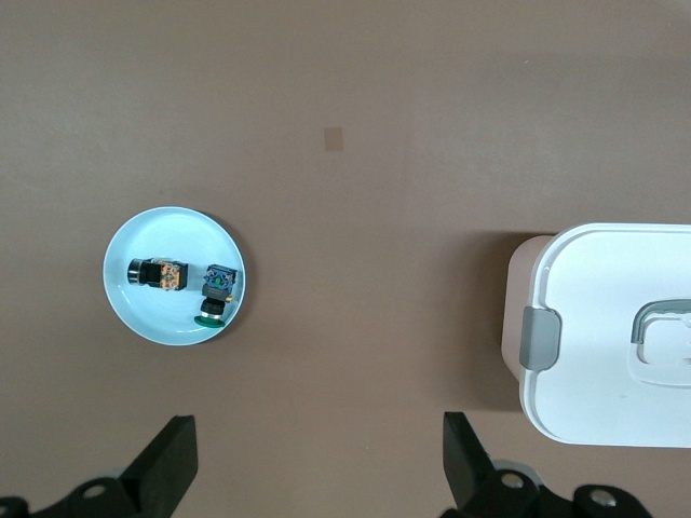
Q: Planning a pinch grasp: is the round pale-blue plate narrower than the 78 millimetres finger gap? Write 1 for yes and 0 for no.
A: 0
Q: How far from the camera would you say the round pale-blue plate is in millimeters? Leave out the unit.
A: 554
